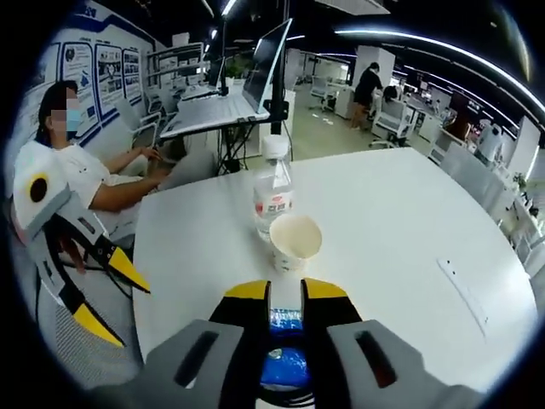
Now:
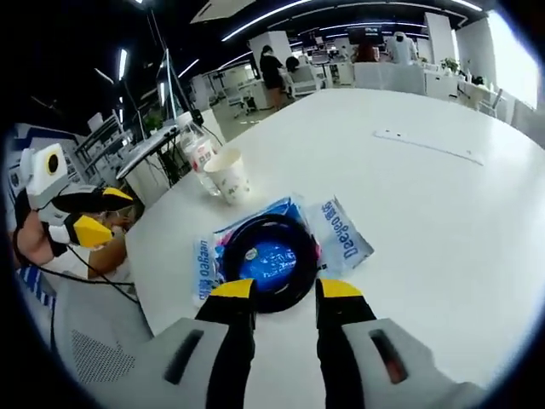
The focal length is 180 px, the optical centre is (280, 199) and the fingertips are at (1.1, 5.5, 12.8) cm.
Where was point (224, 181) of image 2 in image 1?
[284, 261]
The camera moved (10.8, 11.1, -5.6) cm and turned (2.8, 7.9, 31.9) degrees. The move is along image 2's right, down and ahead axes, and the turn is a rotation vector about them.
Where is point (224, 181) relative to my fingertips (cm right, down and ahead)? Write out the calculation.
Match in image 1: (284, 261)
Lens distortion: small
Corrected for the turn = (284, 261) rotated by (-2.8, -7.9, -31.9) degrees = (295, 265)
Shift in y = 265 - 181 = 84 px
Pixels from centre = 265 - 199 = 66 px
Depth = (focal length * move down - pixels from centre * move ahead) / shift = (180 * 11.1 - 66 * (-5.6)) / 84 = (1998 - (-369.6)) / 84 = 2367.6 / 84 = 28.2 cm
Right of the camera: about -9.2 cm
Down from the camera: about -2.9 cm
From the fingertips = (right, down, depth) - fingertips = (-9.2, -2.9, 28.2) - (1.1, 5.5, 12.8) = (-10.3, -8.4, 15.4) cm
If I closed now, would that point be between the fingertips? no
